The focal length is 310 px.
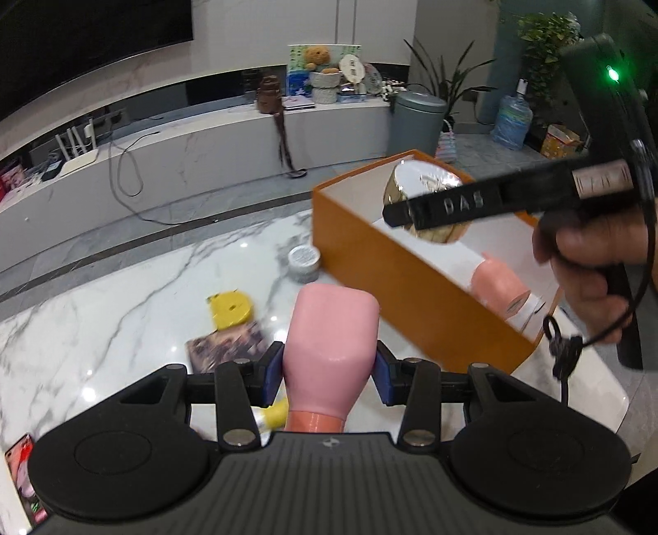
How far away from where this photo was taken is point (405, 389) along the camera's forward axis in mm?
101

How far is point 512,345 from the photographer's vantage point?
0.231 m

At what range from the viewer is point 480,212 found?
0.405 feet

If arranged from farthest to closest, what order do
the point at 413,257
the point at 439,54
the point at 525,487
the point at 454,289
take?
the point at 439,54 → the point at 413,257 → the point at 454,289 → the point at 525,487

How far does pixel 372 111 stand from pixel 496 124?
4.284ft

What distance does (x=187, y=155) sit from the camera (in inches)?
44.28

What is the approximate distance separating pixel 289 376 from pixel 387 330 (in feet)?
0.840

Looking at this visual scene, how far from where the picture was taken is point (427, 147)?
1348mm

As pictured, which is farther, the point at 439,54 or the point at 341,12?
the point at 439,54

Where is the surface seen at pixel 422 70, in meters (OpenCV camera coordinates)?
(0.554, -1.232, 1.489)

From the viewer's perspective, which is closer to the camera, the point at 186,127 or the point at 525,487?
the point at 525,487

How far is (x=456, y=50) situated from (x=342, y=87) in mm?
919

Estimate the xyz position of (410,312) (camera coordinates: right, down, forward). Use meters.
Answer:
(0.086, 0.041, 0.323)

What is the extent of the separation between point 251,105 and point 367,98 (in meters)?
0.594

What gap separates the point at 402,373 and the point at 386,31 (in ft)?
5.933

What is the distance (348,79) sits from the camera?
1309 mm

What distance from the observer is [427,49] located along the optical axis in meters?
1.400

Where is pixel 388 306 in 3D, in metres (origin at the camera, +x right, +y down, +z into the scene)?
(0.067, 0.037, 0.350)

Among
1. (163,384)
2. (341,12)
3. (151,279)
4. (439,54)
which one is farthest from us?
(439,54)

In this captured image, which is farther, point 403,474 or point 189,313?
point 189,313

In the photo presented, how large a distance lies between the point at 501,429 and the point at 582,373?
42.2 centimetres

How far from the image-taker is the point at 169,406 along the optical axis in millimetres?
69

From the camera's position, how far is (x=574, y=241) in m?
0.109
